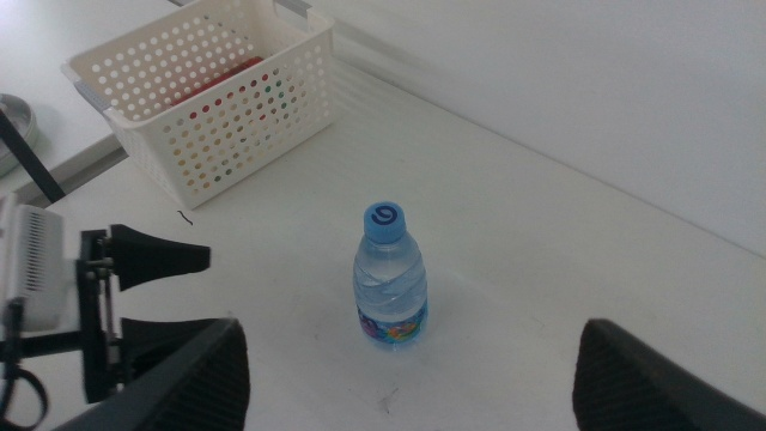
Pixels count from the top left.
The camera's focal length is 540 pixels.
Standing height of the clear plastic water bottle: 16.6 centimetres
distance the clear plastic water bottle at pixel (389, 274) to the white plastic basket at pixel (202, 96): 27.6 centimetres
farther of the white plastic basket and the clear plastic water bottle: the white plastic basket
